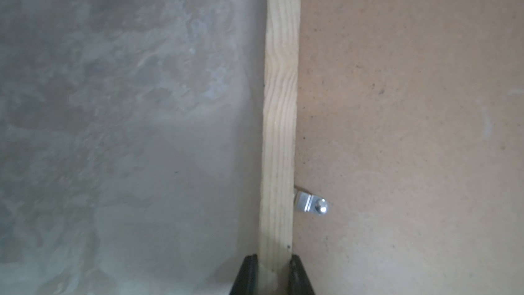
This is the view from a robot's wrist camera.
**Question:** Looking at the image, how far left or right of the fingertips is the metal clip @ (310, 205)? Measure in cm. No need to be exact.
**Answer:** Right 2cm.

**Question:** How far above or below the gripper's pointing line does the metal clip @ (310, 205) sit in the in-hand camera? Measure in cm. No need to be exact.
**Answer:** Up 2cm.

